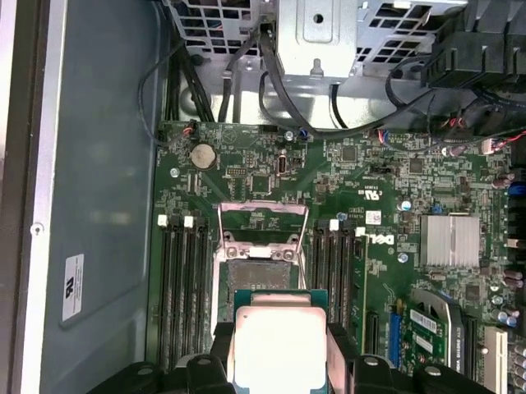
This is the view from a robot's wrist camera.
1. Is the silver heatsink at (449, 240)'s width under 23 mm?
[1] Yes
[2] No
2
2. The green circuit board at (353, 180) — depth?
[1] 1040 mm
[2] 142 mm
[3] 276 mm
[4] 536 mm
3
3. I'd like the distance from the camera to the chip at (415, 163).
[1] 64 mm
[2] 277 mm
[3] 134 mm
2
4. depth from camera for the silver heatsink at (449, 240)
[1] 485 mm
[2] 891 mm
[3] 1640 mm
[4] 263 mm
4
